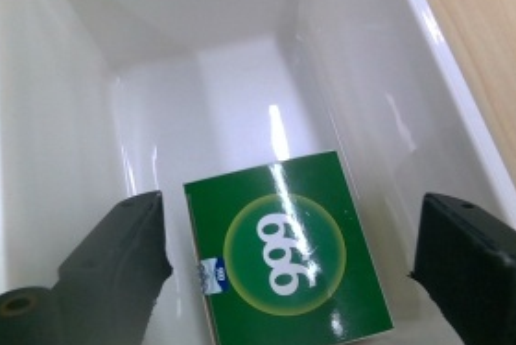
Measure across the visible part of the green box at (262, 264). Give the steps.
Real span ≈ 7.1 cm
Edge pixels: (202, 279), (363, 239)
Span in the image = √((363 - 202)² + (279 - 239)²) = 166 px
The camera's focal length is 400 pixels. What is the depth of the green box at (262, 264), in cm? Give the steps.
Distance from the camera = focal length · real span / span in the image = 400 · 7.1 / 166 = 17.1 cm
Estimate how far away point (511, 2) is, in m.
0.304
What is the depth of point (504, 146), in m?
0.271
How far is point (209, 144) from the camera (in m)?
0.279
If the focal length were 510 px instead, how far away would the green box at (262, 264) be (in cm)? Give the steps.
Distance from the camera = focal length · real span / span in the image = 510 · 7.1 / 166 = 21.8 cm
